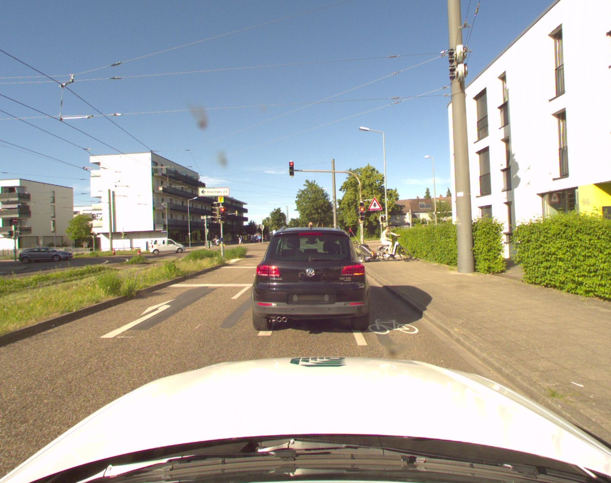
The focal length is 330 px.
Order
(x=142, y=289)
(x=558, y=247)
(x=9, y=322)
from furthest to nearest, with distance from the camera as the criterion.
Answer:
(x=142, y=289), (x=558, y=247), (x=9, y=322)

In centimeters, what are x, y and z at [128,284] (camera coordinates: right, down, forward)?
(-468, 110, 903)

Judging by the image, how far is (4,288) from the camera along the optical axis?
35.3ft

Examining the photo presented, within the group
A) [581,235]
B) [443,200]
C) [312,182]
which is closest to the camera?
[581,235]

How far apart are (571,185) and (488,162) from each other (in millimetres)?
5904

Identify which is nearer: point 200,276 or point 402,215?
point 200,276

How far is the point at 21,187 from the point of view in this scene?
61.4m

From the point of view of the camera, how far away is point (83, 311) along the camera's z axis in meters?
6.72

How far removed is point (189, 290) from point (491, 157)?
48.2 feet

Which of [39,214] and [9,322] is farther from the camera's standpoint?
[39,214]

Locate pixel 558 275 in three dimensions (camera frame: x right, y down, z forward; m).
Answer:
(5.50, 0.72, 7.17)

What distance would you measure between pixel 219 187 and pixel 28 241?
6203 cm

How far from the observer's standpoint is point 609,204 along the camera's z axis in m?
10.1

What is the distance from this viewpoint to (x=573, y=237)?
6.55m

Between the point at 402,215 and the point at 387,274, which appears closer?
the point at 387,274

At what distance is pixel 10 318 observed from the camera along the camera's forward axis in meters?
6.05

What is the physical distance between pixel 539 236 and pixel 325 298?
19.3 ft

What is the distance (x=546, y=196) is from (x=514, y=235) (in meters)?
5.93

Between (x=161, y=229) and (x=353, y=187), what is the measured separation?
33.1m

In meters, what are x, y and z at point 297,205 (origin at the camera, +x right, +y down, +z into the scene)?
(-1.61, -7.64, 70.27)

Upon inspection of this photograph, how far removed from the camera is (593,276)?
6.33 m

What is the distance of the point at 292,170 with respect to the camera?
19458 mm

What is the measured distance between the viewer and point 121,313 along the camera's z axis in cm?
679
